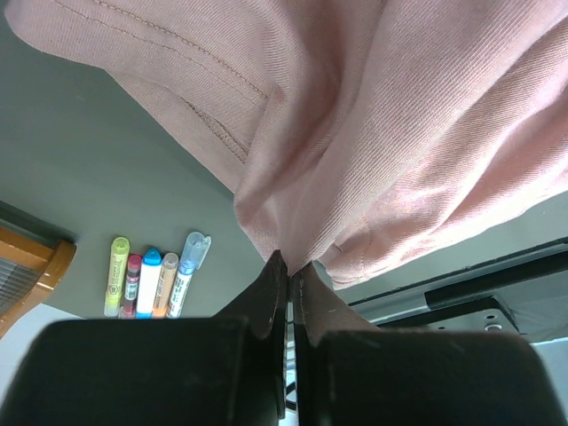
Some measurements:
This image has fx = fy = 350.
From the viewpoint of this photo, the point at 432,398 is 0.03 metres away.
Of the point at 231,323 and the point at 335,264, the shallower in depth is the point at 231,323.
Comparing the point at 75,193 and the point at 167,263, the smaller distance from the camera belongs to the point at 75,193.
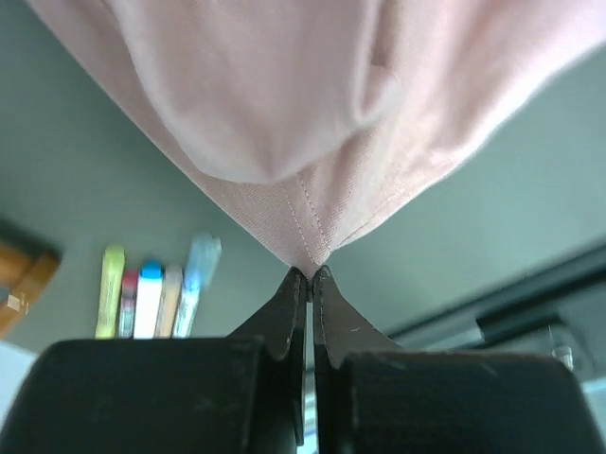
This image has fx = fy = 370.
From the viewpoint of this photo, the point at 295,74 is 0.14 metres away.
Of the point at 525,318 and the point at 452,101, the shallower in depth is the point at 452,101.
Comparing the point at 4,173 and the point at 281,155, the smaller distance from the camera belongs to the point at 281,155.
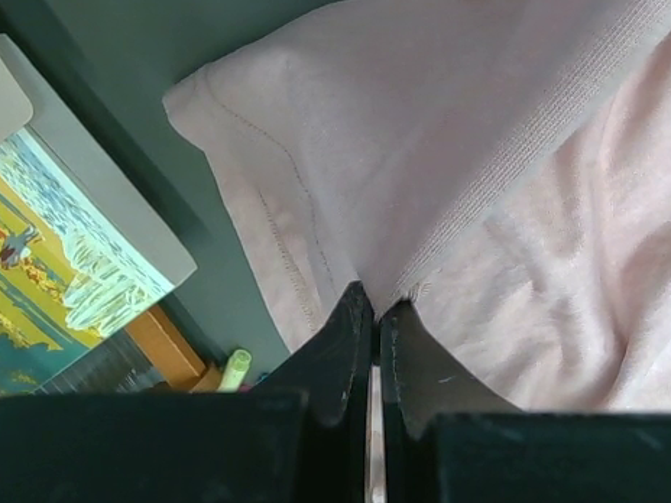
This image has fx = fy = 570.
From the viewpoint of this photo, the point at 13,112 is 0.22 metres away.
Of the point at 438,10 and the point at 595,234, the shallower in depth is the point at 438,10.
